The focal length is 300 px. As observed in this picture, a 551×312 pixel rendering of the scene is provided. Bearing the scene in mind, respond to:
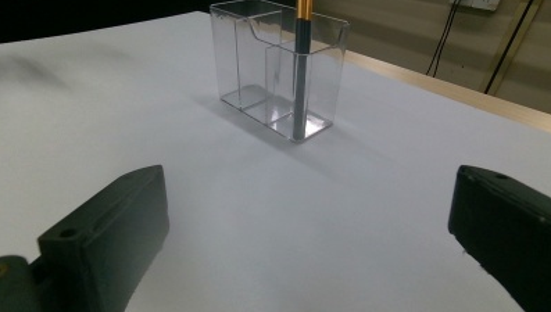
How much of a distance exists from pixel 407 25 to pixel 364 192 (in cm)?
142.0

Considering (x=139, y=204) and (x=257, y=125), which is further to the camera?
(x=257, y=125)

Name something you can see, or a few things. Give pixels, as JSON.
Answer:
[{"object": "clear plastic holder", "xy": [279, 67]}]

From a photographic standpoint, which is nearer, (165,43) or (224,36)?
(224,36)

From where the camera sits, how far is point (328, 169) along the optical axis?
252mm

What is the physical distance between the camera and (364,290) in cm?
16.8

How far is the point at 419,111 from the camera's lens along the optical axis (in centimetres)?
33.4

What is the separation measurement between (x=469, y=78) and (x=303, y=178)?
1.40 metres

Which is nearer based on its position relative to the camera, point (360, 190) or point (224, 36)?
point (360, 190)

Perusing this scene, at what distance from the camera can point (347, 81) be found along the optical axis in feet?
1.30

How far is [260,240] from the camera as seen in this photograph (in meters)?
0.20

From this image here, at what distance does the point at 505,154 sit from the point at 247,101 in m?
0.25

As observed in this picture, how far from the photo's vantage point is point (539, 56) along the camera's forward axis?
43.98 inches

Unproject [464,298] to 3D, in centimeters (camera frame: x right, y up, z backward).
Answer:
(10.5, -8.0, -16.5)

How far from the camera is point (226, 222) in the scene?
206 mm

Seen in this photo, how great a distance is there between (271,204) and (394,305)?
10.1 centimetres

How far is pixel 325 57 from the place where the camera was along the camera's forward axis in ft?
0.80

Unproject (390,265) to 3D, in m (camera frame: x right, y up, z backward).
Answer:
(0.070, -0.067, -0.181)
